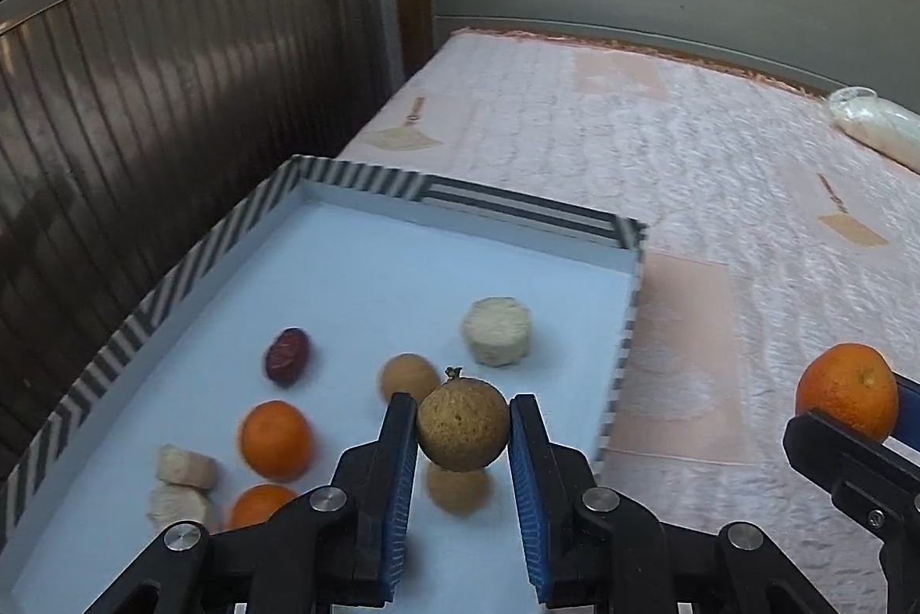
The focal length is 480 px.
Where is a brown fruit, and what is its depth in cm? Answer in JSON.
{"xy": [463, 418], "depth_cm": 10.8}
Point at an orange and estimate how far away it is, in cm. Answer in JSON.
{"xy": [850, 383], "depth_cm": 9.4}
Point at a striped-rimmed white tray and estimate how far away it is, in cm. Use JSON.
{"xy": [377, 260], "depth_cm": 27.4}
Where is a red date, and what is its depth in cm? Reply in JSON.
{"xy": [285, 362], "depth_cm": 20.8}
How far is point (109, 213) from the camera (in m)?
0.29
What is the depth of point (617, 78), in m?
0.47
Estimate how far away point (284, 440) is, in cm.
17.2
